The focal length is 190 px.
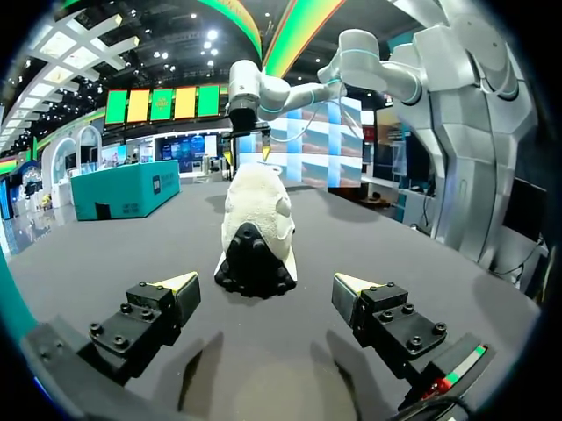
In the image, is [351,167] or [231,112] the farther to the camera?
[351,167]

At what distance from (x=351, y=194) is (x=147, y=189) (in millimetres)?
3635

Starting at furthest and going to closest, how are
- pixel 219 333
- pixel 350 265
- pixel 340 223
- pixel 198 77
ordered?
pixel 198 77, pixel 340 223, pixel 350 265, pixel 219 333

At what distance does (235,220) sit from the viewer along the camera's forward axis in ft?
0.534

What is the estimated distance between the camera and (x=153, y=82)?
4047mm

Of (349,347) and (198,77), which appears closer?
(349,347)

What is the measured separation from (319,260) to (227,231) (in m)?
0.136

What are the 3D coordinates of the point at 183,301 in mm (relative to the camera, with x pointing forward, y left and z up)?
(84, 49, -50)

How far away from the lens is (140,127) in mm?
4672

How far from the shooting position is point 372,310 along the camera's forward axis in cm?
6.2

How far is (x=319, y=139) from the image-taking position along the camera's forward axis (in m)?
2.485

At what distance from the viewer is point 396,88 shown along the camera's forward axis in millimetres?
386

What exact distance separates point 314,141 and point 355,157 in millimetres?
760

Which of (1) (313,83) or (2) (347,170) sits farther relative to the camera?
(2) (347,170)

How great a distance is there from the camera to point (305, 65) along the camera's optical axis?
447.0 cm

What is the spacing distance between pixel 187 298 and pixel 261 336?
0.241ft

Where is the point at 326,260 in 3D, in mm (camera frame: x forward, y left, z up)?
(240, -72, -70)

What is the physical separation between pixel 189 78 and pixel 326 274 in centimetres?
665.8

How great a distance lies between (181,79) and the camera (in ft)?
14.337

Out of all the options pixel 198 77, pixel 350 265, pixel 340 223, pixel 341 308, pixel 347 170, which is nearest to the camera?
pixel 341 308

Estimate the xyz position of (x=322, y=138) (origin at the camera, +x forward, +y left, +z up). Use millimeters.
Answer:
(2484, -708, 1026)

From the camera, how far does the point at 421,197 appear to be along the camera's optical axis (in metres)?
0.880

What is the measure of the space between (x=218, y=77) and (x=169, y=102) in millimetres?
1786
